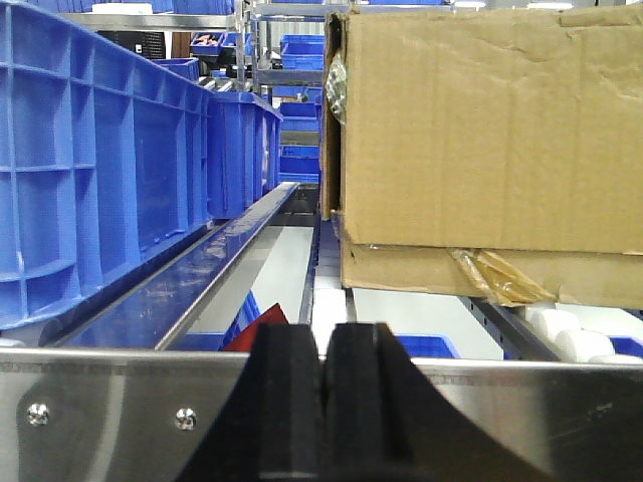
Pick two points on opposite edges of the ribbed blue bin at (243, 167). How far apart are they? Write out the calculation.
Actual size ≈ 16.0 cm
Opposite edges: (243, 210), (245, 93)
Size in the image = √((245 − 243)² + (210 − 93)²) = 117 px
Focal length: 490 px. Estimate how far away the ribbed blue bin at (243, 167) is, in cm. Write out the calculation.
Depth = focal length × actual size / size in the image = 490 × 16.0 / 117 = 67.0 cm
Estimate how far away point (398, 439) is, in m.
0.07
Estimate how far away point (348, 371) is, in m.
0.10
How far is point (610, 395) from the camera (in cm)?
20.7
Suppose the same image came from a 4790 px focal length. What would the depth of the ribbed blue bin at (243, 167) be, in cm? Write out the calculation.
Depth = focal length × actual size / size in the image = 4790 × 16.0 / 117 = 655.0 cm
